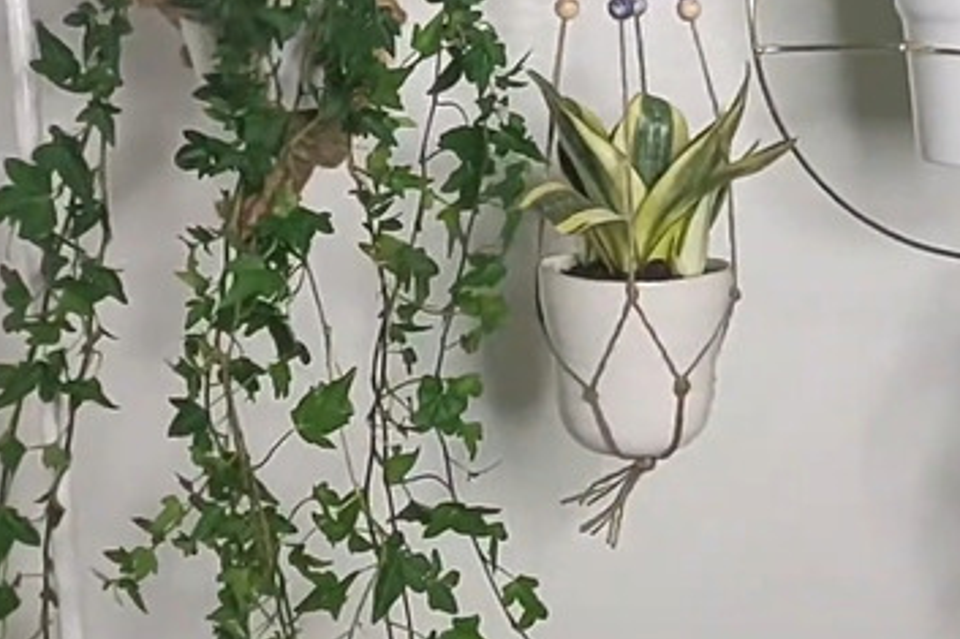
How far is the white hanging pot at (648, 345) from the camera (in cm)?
119.4
